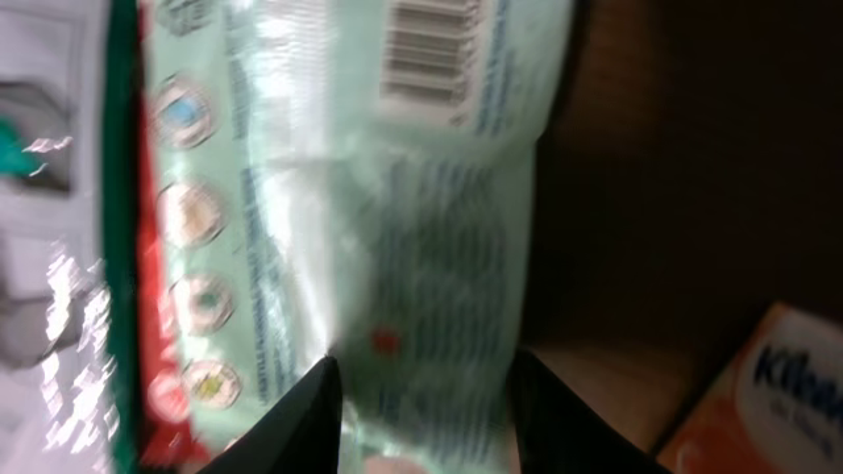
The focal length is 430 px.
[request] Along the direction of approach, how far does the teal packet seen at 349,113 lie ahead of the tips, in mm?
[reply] about 20 mm
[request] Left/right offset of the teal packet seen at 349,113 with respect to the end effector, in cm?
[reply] 1.4 cm to the left
